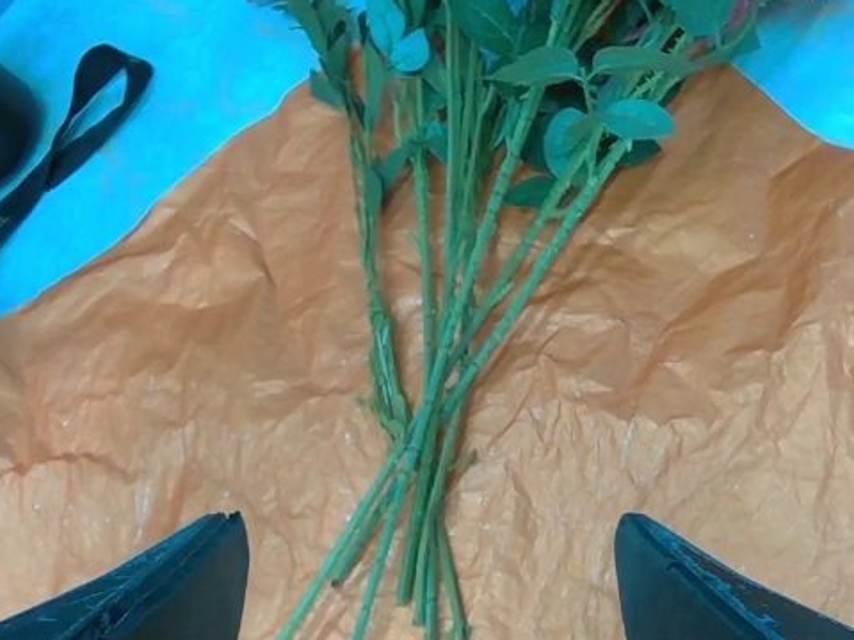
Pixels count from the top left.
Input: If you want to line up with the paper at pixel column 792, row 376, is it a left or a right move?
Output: right
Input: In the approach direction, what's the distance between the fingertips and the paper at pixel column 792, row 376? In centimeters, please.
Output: roughly 13.4 centimeters
